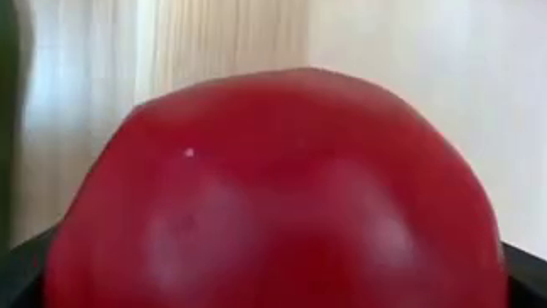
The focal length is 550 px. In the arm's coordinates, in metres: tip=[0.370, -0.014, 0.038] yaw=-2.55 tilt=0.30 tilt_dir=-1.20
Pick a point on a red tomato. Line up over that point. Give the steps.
Red tomato: pixel (276, 258)
Going straight down, the gripper lands at: (256, 240)
Error right in the picture ≈ -0.005 m, ignoring height (the point only appears right of the landing spot because of the viewpoint)
Error up in the picture ≈ 0.008 m, ignoring height (the point only appears below the landing spot because of the viewpoint)
Picture right, in the arm's axes = (cos(yaw), sin(yaw)) = (cos(-2.55), sin(-2.55)) = (-0.830, -0.558)
Picture up, in the arm's axes = (-sin(yaw), cos(yaw)) = (0.558, -0.830)
Move = error right × picture right + error up × picture up = -0.005 × (-0.830, -0.558) + 0.008 × (0.558, -0.830) = (0.009, -0.004) m
Goal = tip + move = (0.370, -0.014) + (0.009, -0.004) = (0.379, -0.018) m
Distance to move = √(0.009² + (-0.004)²) = 0.010 m
Lined up before the move (within 0.02 m)? 0.010 < 0.02, so yes
